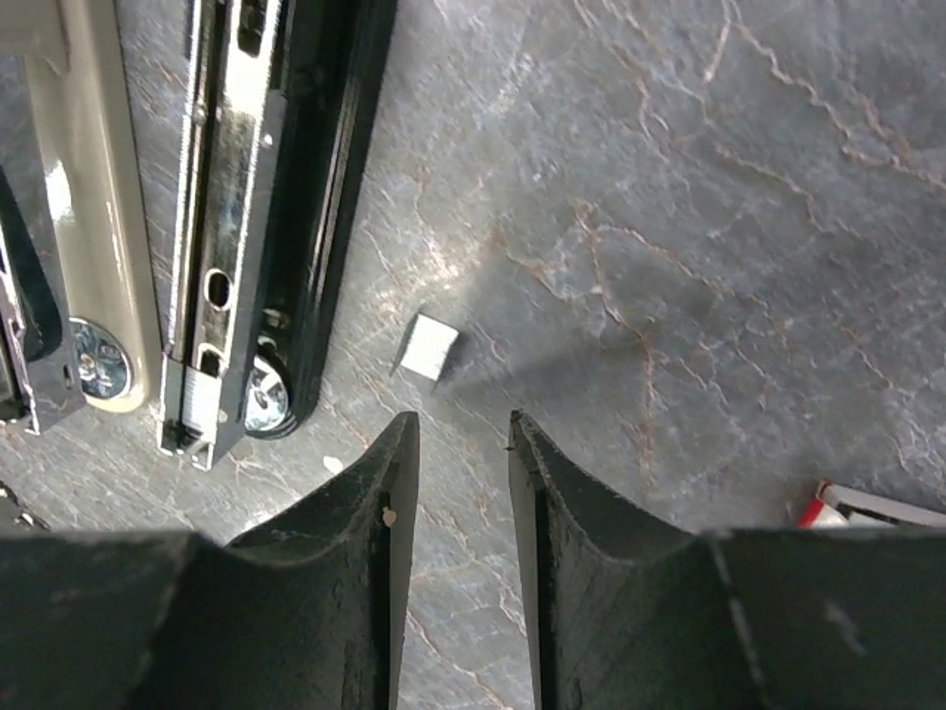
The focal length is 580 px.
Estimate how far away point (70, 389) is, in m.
0.16
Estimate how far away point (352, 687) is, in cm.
7.2
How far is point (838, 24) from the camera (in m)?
0.10
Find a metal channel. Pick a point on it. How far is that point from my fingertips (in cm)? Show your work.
Where the fingertips would meet: pixel (461, 426), depth ≈ 14.9 cm
Metal channel: pixel (234, 117), depth ≈ 11.0 cm
Ahead = object depth − fingertip depth = 11.0 − 14.9 = -3.9 cm
Right of the fingertips ≈ -4.3 cm
Down from the fingertips ≈ -6.4 cm
Total distance = √(ahead² + right² + down²) = √((-3.9)² + (-4.3)² + (-6.4)²) = 8.6 cm
